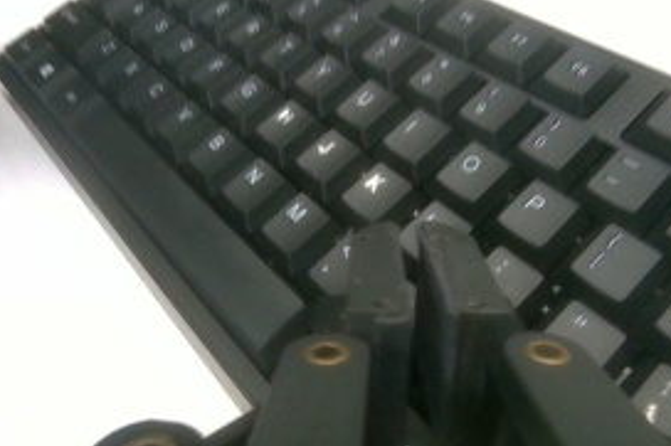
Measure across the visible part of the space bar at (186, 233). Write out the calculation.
Real span ≈ 1.7 cm
Opposite edges: (164, 252), (214, 211)
Apparent span = √((214 − 164)² + (252 − 211)²) = 65 px
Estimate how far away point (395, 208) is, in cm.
12.9
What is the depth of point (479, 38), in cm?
15.4
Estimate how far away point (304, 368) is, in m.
0.06
